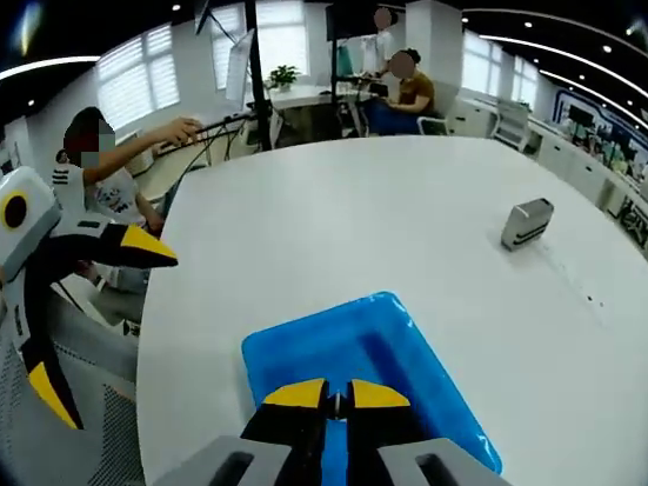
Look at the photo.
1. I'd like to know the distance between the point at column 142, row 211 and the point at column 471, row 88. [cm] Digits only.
560.8
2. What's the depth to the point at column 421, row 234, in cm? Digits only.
32.5
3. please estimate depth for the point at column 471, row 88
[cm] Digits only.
370.7
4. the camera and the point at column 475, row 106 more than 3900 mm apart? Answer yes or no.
no
